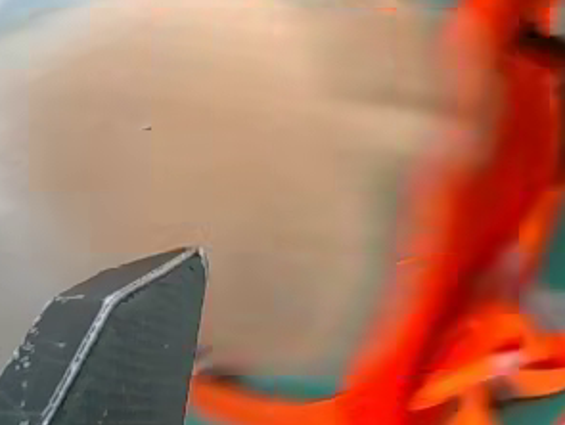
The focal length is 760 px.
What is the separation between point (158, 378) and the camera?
0.284 ft

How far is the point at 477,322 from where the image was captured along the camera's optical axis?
0.180 meters

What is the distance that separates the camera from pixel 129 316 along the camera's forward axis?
8.0cm

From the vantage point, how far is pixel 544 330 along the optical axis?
0.175 m

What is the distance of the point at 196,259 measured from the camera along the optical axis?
4.03 inches

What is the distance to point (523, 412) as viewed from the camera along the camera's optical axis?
7.60 inches

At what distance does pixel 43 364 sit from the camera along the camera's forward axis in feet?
0.232

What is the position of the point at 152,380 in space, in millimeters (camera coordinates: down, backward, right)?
(18, -84, -14)

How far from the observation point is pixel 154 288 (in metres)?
0.087

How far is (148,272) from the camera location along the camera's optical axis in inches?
3.48
